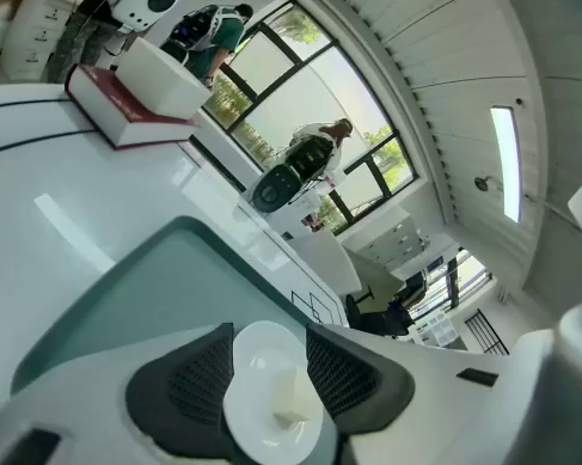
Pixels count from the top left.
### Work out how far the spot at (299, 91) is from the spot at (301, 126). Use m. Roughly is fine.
approx. 0.5 m

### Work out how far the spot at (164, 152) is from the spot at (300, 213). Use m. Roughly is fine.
approx. 2.4 m

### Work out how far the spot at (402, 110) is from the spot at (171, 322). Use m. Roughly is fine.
approx. 3.4 m

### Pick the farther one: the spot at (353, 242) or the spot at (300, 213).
the spot at (353, 242)

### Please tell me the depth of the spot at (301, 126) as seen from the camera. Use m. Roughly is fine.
approx. 2.6 m

